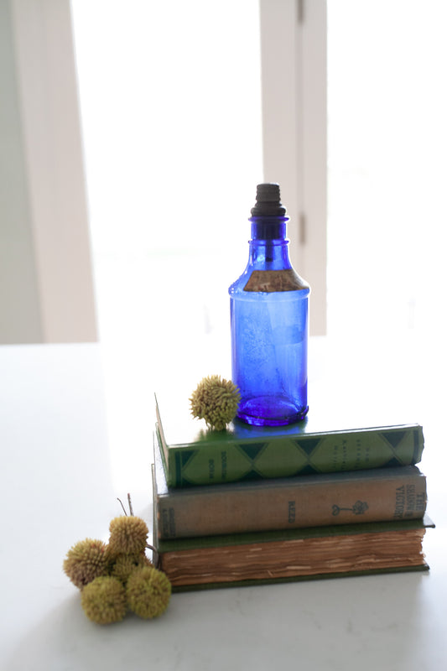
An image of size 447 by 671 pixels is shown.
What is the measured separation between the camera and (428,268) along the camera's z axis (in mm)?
2760

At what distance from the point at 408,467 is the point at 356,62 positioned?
7.57 ft

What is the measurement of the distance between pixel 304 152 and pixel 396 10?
0.71 meters

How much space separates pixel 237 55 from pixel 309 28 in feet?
1.03

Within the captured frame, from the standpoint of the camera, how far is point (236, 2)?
239 centimetres

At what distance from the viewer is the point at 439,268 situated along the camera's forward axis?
276cm

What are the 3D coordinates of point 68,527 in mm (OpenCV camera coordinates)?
(-176, 217, 646)

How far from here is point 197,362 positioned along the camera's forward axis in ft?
4.21

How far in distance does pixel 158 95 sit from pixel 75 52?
0.38 metres

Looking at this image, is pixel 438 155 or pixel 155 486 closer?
pixel 155 486

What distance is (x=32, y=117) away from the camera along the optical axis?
2.41 meters

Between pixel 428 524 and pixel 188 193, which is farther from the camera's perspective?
pixel 188 193

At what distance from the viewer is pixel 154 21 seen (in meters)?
2.45

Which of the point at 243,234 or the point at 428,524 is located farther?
the point at 243,234

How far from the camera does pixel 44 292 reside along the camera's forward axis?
259 cm

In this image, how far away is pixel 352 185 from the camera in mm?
2561

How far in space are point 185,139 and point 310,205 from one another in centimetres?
64

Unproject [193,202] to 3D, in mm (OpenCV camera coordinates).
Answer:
(-141, -620, 2660)

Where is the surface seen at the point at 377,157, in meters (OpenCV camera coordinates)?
(0.70, -0.81, 2.58)

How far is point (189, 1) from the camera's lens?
243cm

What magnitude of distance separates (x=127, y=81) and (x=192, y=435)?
234 centimetres
